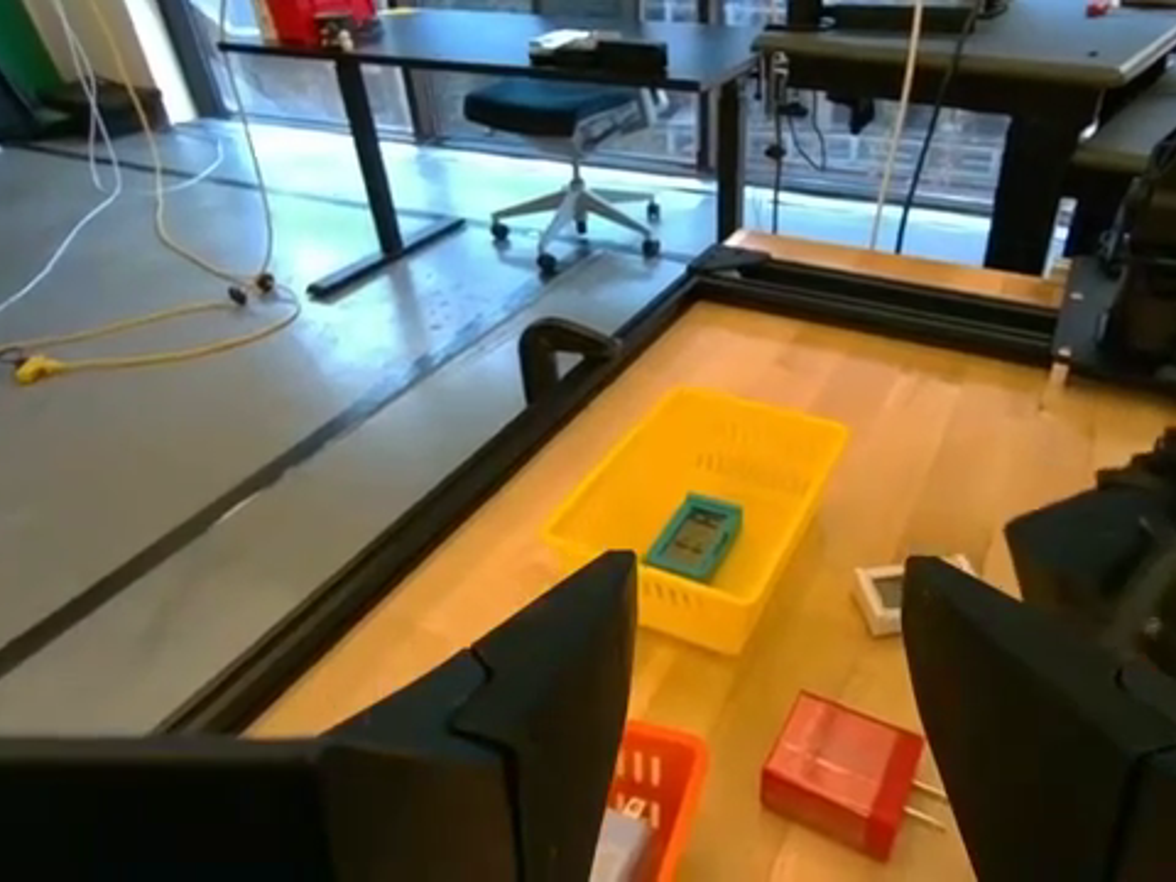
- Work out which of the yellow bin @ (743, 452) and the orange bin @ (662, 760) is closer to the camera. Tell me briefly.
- The nearer one is the orange bin.
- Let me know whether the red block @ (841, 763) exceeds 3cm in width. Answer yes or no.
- yes
